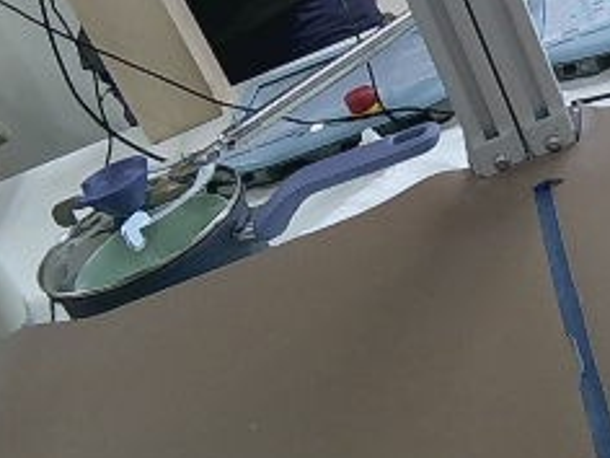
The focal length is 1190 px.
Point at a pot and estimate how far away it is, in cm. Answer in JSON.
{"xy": [208, 229], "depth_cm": 86.9}
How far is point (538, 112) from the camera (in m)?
0.697
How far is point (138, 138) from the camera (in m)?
1.403
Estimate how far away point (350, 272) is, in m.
0.701
